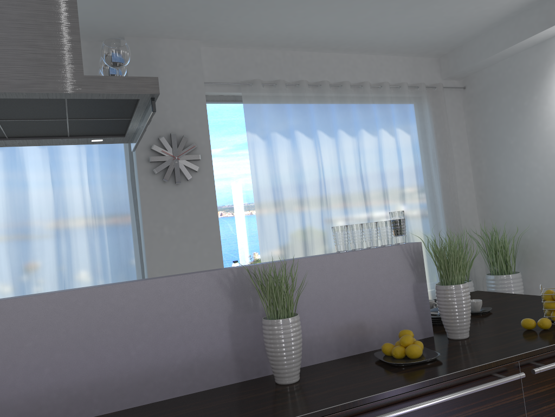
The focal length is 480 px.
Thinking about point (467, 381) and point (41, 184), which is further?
point (41, 184)

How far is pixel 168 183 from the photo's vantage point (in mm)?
4730

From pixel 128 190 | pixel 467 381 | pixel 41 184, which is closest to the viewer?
pixel 467 381

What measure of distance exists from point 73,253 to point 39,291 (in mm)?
425

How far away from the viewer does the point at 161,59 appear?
190 inches

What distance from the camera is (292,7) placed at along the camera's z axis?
4.49 meters

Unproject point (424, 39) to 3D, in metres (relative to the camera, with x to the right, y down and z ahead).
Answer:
(1.74, -1.99, 5.69)

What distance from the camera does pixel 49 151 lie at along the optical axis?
4389 mm

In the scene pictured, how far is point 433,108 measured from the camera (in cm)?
624

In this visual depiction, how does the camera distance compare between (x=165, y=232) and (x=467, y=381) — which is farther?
(x=165, y=232)

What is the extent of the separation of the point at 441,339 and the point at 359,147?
149 inches

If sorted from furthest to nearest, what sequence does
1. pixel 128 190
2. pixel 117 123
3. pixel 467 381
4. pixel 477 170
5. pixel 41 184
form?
pixel 477 170 → pixel 128 190 → pixel 41 184 → pixel 117 123 → pixel 467 381

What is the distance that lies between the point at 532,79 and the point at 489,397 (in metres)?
4.83

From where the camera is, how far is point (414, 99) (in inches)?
241

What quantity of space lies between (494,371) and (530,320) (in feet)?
1.71

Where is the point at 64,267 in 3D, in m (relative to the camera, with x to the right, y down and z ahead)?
(-1.94, 0.54, 4.38)

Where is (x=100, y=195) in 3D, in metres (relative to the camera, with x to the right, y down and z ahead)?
(-1.69, -0.12, 4.58)

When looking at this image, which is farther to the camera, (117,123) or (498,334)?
(117,123)

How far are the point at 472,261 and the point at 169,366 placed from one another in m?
4.49

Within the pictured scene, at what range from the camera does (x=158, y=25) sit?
14.9ft

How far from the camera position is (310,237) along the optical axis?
17.6 ft

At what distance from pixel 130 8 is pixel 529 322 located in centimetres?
386

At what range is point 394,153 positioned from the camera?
5.86 metres
